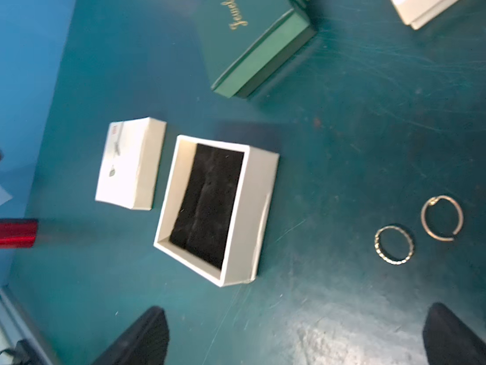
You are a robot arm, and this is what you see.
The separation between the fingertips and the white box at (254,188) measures 11.7 centimetres.
